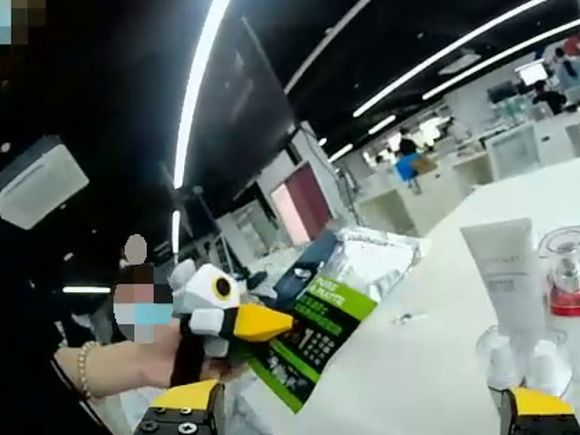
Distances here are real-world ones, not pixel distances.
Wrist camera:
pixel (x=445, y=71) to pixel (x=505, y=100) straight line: 127 cm
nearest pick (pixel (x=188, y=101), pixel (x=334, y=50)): Pixel (x=188, y=101)
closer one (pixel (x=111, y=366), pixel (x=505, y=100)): Pixel (x=111, y=366)
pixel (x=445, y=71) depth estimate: 448 cm
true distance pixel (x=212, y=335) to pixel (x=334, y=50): 394 cm
